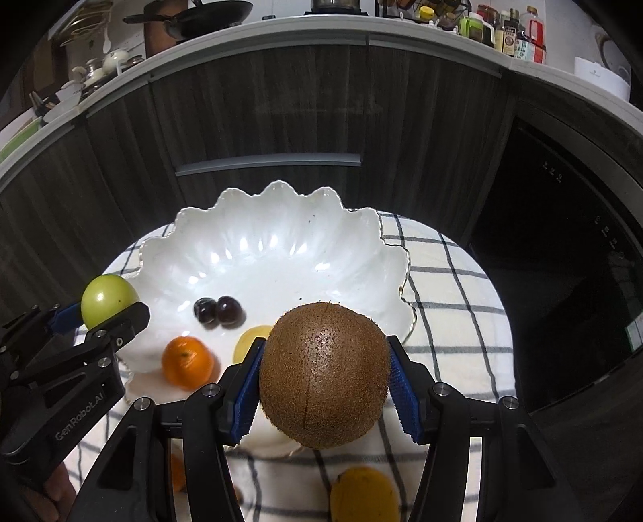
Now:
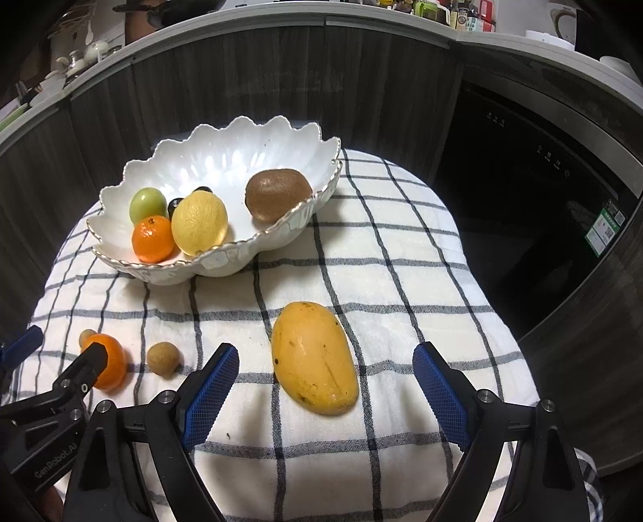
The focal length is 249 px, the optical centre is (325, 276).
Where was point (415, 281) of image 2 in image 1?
hidden
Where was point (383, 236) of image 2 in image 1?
[441, 364]
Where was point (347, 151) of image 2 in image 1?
[401, 222]
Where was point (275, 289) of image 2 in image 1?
hidden
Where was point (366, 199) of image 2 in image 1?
[425, 307]
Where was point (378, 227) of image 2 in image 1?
[437, 352]
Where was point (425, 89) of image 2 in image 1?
[476, 122]
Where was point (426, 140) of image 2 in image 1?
[473, 177]
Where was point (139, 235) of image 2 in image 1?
[175, 370]
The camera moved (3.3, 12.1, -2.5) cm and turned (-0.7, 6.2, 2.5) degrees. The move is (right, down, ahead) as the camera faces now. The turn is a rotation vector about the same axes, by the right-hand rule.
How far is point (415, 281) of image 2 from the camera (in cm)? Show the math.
Match in image 1: hidden, so can't triangulate
Estimated depth: about 21.6 cm
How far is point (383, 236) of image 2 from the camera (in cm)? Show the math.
Match in image 1: (441, 364)
Lens distortion: too large to triangulate
Estimated depth: about 25.1 cm
